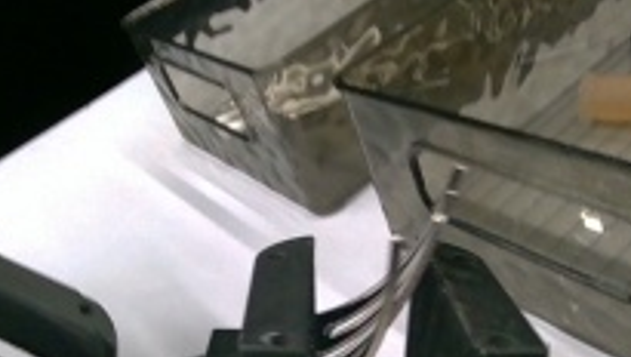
Point (543,109) sits 31.1cm from the camera.
From the viewpoint of this photo, point (318,176) is 29.3cm away.
How much farther point (100,29) is than point (521,333) from the camera: 86.0cm.
The camera sees point (472,312) at a depth of 8.1cm.
Between point (84,272) and point (589,207), the one more in the foreground is point (589,207).
